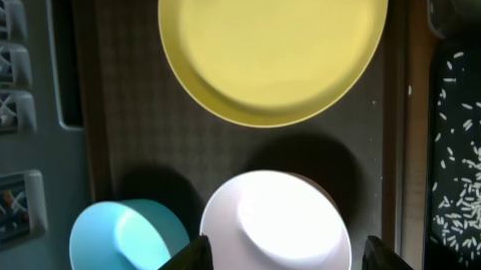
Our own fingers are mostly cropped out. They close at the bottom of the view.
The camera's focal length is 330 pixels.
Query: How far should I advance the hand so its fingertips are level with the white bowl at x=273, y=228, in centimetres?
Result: 16.0 centimetres.
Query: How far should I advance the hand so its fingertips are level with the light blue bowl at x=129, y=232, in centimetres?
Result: 19.7 centimetres.
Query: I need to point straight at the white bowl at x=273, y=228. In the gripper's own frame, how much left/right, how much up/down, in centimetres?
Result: 1.0 centimetres to the left, 11.6 centimetres down.
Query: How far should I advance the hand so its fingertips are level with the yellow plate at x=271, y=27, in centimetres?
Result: 20.9 centimetres.
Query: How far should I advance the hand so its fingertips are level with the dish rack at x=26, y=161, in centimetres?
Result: 17.6 centimetres.
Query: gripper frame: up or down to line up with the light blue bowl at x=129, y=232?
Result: Down.
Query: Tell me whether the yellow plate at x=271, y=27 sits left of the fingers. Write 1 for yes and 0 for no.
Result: 1
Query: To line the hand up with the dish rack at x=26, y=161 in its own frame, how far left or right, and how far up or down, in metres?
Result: 0.225 metres to the left, 0.058 metres down.
